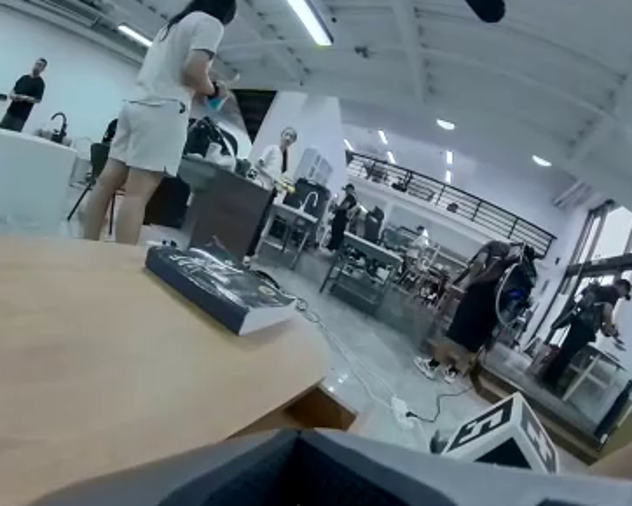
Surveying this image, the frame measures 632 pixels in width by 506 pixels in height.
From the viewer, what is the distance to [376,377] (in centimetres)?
148.7

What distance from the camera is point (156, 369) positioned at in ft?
0.701

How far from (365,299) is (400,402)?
6.035 feet

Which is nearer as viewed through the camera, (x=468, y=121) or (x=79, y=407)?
(x=79, y=407)

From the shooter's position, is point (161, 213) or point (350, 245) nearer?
point (161, 213)

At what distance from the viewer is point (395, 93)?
3.246 meters

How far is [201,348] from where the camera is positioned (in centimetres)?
28.4

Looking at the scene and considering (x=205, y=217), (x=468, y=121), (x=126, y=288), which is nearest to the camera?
(x=126, y=288)

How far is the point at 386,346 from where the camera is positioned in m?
2.210

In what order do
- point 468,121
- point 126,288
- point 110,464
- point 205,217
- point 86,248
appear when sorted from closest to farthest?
point 110,464, point 126,288, point 86,248, point 205,217, point 468,121

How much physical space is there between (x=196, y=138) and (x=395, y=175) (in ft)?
13.701

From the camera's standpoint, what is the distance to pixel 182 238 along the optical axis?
178.8cm

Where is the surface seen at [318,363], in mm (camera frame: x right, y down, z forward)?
(6, 169, 377)

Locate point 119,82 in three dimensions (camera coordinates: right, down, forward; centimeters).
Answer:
(-346.0, -330.5, 376.6)

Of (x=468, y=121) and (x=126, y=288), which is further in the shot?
(x=468, y=121)

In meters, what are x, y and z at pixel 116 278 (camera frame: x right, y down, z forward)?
(-0.310, 0.029, 0.343)

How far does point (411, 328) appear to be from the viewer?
2923 millimetres

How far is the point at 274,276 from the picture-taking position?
114.92 inches

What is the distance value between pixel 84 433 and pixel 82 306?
0.186 metres

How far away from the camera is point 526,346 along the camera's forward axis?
5270 millimetres

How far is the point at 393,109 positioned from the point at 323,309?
2.761 metres

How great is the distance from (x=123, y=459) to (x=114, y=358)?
112mm

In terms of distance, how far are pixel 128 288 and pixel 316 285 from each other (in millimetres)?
3149
